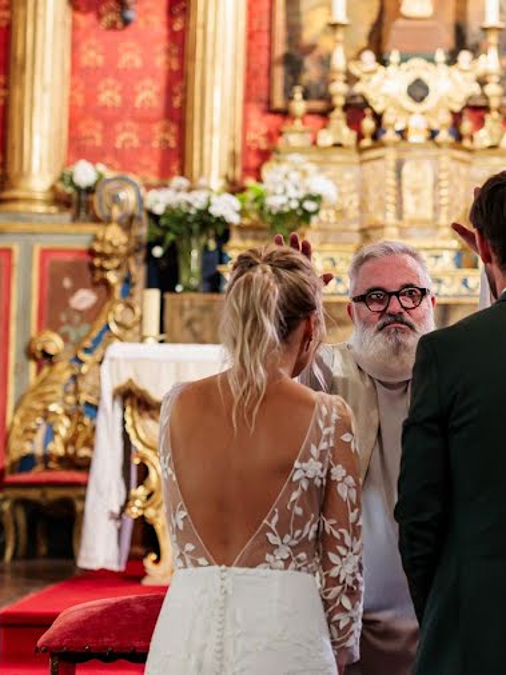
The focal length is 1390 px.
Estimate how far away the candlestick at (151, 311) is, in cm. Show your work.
Edge pixels: (151, 288), (150, 341)
True span ~ 26.9 cm
Span in the image = sqrt((151 - 150)**2 + (341 - 288)**2) = 53 px
Distance from the camera = focal length * true span / span in the image = 1390 * 26.9 / 53 = 705.5 cm
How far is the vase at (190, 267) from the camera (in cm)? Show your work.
Edge pixels: (191, 237), (191, 291)
True span ~ 30.2 cm
Span in the image = 291 - 237 = 54 px
Distance from the camera = focal length * true span / span in the image = 1390 * 30.2 / 54 = 777.4 cm
